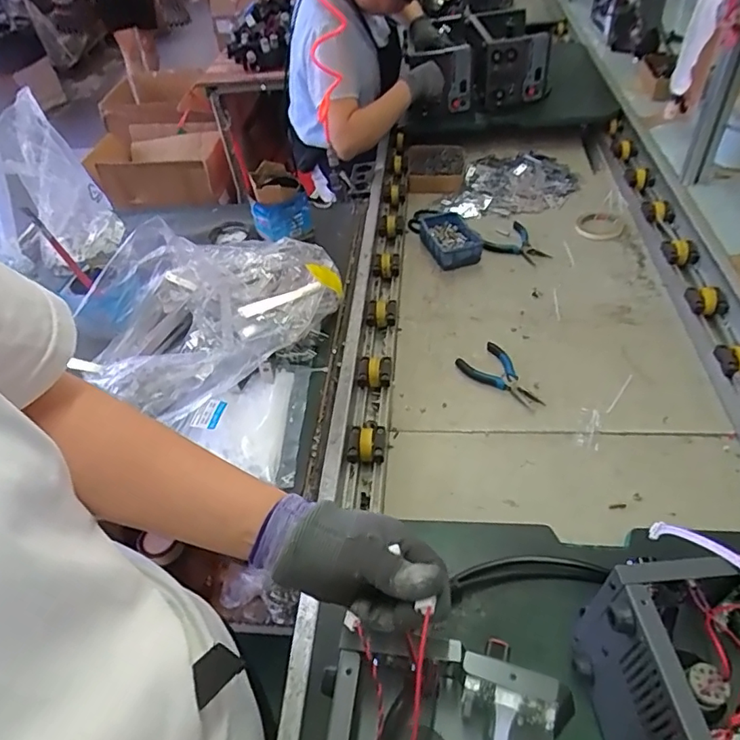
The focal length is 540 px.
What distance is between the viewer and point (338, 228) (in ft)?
3.620

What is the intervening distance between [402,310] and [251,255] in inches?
11.73

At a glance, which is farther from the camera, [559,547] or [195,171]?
[195,171]

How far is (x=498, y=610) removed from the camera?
56.4 centimetres

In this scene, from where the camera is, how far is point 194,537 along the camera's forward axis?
1.295 feet

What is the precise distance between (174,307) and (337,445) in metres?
0.369

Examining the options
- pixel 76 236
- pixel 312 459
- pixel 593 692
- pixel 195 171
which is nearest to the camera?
pixel 593 692

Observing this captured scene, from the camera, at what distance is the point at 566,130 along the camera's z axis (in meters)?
1.399

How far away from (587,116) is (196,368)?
122.4cm

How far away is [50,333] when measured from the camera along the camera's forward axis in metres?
0.339

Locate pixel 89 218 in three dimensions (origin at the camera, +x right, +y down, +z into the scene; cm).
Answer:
(-53.1, -28.7, 102.4)

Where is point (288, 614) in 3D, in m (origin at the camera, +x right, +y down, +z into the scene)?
(-0.146, 0.438, 0.966)

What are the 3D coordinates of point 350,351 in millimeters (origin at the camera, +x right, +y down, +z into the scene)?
(-31, -30, 868)

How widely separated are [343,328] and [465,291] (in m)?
0.290

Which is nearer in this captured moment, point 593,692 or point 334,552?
point 334,552

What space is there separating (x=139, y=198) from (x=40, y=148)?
4.033ft

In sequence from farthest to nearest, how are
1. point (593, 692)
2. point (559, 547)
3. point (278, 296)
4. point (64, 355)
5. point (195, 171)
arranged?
point (195, 171) → point (278, 296) → point (559, 547) → point (593, 692) → point (64, 355)

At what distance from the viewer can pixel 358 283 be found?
0.989 meters

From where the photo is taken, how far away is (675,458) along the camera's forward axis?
766 mm

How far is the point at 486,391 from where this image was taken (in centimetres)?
88.3

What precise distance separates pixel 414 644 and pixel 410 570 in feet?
0.223

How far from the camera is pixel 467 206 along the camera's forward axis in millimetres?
1254

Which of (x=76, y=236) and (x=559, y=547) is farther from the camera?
(x=76, y=236)
